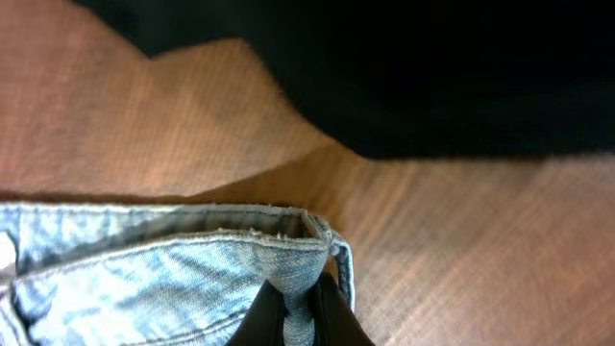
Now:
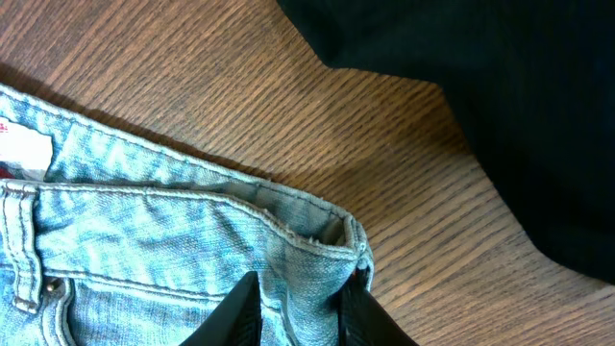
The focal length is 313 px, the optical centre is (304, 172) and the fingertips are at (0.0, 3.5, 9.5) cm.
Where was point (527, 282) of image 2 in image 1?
[467, 192]
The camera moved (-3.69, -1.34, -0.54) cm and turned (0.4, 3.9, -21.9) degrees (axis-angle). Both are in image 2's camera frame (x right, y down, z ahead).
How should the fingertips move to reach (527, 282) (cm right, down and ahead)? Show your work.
Same point in image 1: (467, 192)
Lens distortion: small
Corrected for the turn = (467, 192) rotated by (-0.4, -3.9, 21.9) degrees = (423, 247)
Disparity in x = 423 - 527 = -104 px
Pixels from centre = 423 - 304 = 119 px
Depth = (focal length × move right - pixels from centre × move ahead) / disparity = (313 × (-3.69) - 119 × (-0.54)) / (-104) = (-1154.97 - (-64.26)) / (-104) = -1090.71 / (-104) = 10.5 cm
Right of the camera = (x - centre x) × depth / focal length = (527 - 304) × 10.5 / 313 = 7.5 cm
Down from the camera = (y - centre y) × depth / focal length = (282 - 172) × 10.5 / 313 = 3.7 cm
Offset = (right, down, depth) - fingertips = (7.5, 3.7, 10.5) - (0.0, 3.5, 9.5) = (7.5, 0.2, 1.0) cm
Would closing now pinch that exact spot? no
